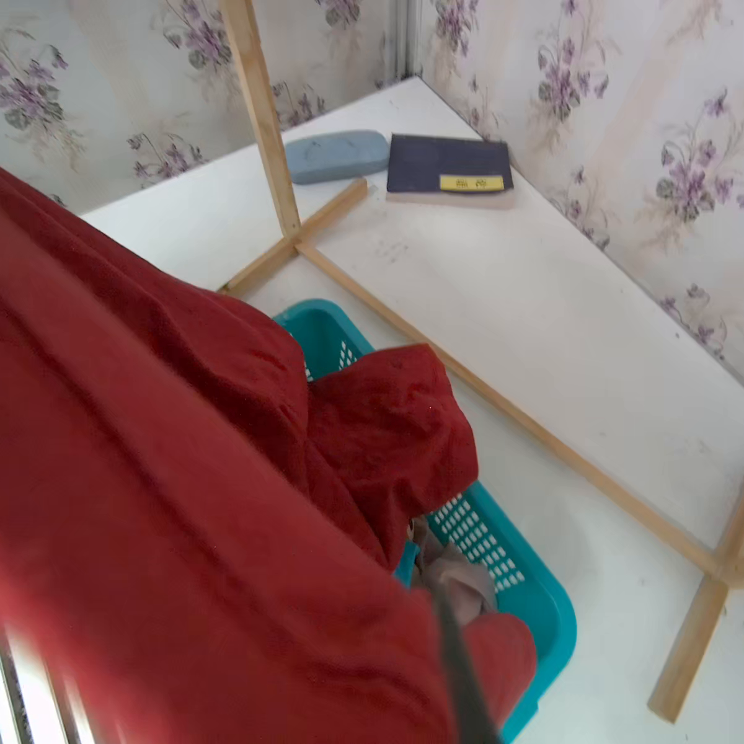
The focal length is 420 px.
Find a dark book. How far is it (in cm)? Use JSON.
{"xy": [445, 168], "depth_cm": 62.8}
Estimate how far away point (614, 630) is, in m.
0.391
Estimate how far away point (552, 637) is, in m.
0.298
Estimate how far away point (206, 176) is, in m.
0.611
